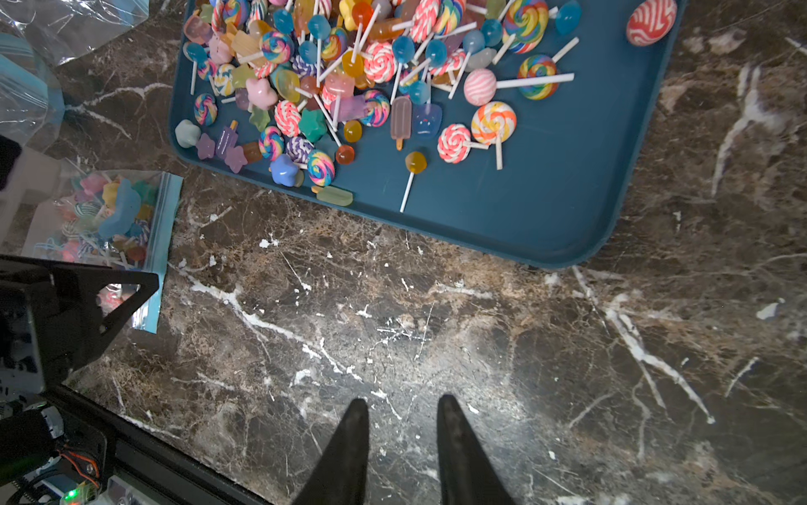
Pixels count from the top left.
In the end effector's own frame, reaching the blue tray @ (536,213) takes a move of 0.089 m to the right, 0.024 m up and 0.118 m forward.
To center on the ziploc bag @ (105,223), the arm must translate left.
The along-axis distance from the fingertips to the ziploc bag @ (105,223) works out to 0.208 m.
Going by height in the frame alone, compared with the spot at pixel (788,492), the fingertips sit higher.
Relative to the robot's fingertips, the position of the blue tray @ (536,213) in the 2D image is higher.
